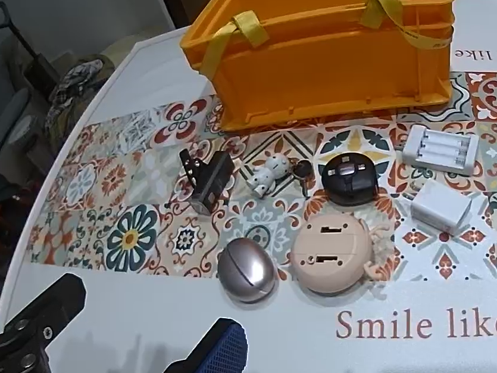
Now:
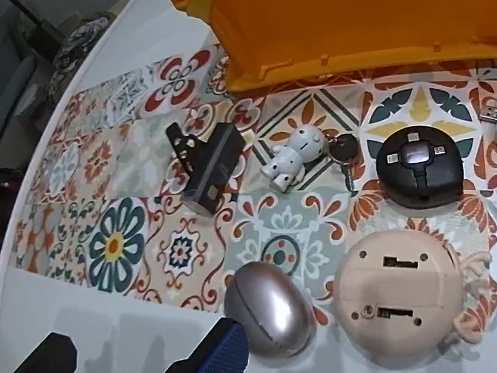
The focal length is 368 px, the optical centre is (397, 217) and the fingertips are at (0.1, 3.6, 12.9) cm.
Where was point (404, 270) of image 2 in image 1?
[333, 234]
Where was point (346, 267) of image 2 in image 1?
[298, 237]
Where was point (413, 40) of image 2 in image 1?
[351, 96]
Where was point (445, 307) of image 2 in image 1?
[357, 254]
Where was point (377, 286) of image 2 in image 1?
[316, 244]
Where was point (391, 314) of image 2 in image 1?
[324, 260]
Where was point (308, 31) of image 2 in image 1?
[280, 90]
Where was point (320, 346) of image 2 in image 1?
[281, 292]
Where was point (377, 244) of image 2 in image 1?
[317, 221]
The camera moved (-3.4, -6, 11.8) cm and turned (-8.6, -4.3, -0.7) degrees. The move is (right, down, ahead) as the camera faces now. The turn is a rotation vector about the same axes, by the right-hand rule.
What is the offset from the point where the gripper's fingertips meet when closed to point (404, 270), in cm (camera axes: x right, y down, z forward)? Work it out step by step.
Match in image 1: (333, 234)
Lens distortion: small
Without the rotation = (333, 234) rotated by (8.6, 4.3, 0.7) degrees = (361, 178)
Shift in y = 178 - 270 = -92 px
Pixels from centre = 178 - 217 = -39 px
Depth = (focal length × move down - pixels from centre × move ahead) / shift = (368 × (-6) - (-39) × 11.8) / (-92) = (-2208 - (-460.2)) / (-92) = -1747.8 / (-92) = 19.0 cm
Right of the camera = (x - centre x) × depth / focal length = (404 - 397) × 19.0 / 368 = 0.4 cm
Down from the camera = (y - centre y) × depth / focal length = (270 - 217) × 19.0 / 368 = 2.7 cm
From the fingertips = (right, down, depth) - fingertips = (0.4, 2.7, 19.0) - (0.1, 3.6, 12.9) = (0.3, -0.9, 6.1) cm
Would the fingertips close on that exact spot? no
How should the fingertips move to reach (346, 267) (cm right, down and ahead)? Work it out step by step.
Match in image 1: (298, 237)
Lens distortion: small
Without the rotation = (298, 237) rotated by (8.6, 4.3, 0.7) degrees = (327, 181)
Shift in y = 181 - 267 = -86 px
Pixels from centre = 181 - 217 = -36 px
Depth = (focal length × move down - pixels from centre × move ahead) / shift = (368 × (-6) - (-36) × 11.8) / (-86) = (-2208 - (-424.8)) / (-86) = -1783.2 / (-86) = 20.7 cm
Right of the camera ≈ -3.0 cm
Down from the camera ≈ 2.9 cm
From the fingertips = (right, down, depth) - fingertips = (-3.0, 2.9, 20.7) - (0.1, 3.6, 12.9) = (-3.1, -0.7, 7.8) cm
Would the fingertips close on that exact spot? no
